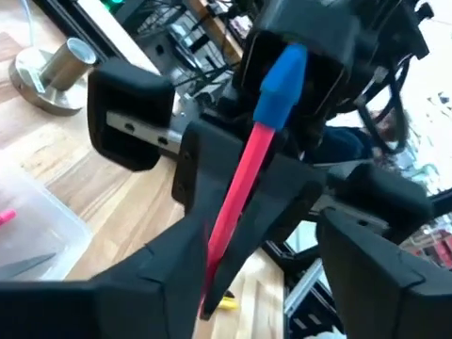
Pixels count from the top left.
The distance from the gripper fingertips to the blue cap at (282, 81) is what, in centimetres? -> 5.0 cm, roughly.
